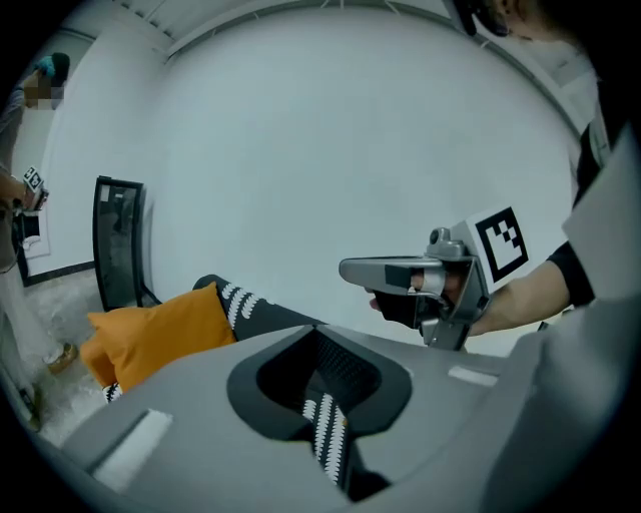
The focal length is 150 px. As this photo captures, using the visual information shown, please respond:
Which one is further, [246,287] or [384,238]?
[246,287]

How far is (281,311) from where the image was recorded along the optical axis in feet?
2.00

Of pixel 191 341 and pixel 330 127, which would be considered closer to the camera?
pixel 191 341

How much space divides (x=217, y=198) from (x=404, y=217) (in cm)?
83.3

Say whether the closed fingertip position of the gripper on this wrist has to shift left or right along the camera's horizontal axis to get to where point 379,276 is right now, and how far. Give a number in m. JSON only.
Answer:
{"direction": "right", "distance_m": 0.049}

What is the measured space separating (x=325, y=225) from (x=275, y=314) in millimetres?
414

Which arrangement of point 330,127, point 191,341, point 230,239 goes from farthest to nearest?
1. point 230,239
2. point 330,127
3. point 191,341

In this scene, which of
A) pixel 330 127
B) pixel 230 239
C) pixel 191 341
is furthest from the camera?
pixel 230 239

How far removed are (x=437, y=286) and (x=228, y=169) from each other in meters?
0.85

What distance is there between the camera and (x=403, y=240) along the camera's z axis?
517 millimetres

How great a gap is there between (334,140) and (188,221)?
85.6 cm

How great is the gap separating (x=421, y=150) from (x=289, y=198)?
555 mm

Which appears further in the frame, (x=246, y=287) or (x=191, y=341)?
(x=246, y=287)

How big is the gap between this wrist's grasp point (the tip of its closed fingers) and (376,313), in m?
0.54

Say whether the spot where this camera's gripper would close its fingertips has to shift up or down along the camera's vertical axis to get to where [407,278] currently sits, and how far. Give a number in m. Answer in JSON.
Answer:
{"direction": "up", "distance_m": 0.033}

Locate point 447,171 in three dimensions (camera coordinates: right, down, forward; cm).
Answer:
(49.0, -32.3, 43.6)

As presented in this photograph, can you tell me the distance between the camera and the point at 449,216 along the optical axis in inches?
18.19

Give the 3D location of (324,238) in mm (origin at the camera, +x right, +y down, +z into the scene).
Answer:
(16, -64, 580)

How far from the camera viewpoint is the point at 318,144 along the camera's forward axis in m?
0.53

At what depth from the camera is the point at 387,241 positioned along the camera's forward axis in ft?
1.74

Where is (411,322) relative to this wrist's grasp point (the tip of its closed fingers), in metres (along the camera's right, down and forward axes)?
(0.107, 0.031, 0.055)

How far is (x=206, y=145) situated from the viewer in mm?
600

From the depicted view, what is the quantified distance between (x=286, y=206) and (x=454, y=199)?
0.67 metres

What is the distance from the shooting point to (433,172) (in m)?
0.45

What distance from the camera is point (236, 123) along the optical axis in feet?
1.84

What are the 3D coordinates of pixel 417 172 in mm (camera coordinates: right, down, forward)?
(365, -311, 469)

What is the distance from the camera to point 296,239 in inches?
23.63
